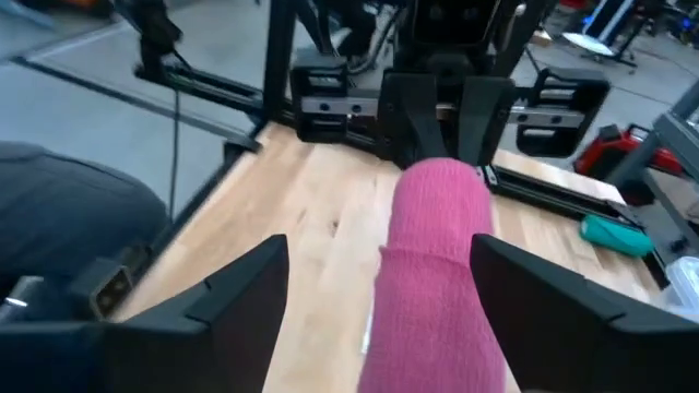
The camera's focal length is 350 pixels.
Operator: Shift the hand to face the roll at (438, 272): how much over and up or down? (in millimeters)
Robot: 21 mm right, 12 mm down
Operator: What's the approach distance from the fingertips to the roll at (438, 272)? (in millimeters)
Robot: approx. 7 mm
